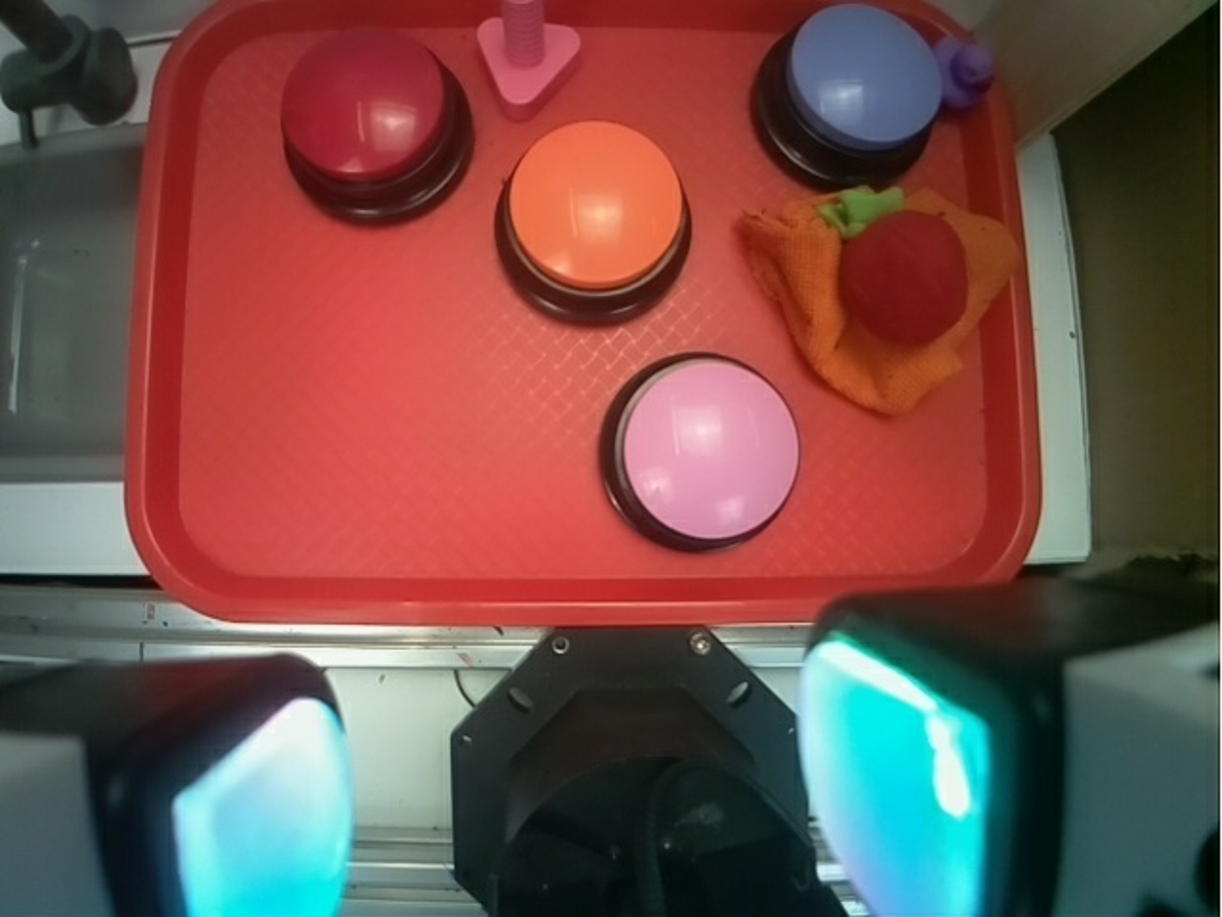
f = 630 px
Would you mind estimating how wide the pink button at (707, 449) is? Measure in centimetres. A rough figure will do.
8 centimetres
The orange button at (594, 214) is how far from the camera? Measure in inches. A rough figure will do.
10 inches
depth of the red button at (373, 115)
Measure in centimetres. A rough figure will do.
26 centimetres
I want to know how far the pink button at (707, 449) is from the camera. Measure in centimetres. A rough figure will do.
26 centimetres
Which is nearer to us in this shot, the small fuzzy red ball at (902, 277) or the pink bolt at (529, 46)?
the small fuzzy red ball
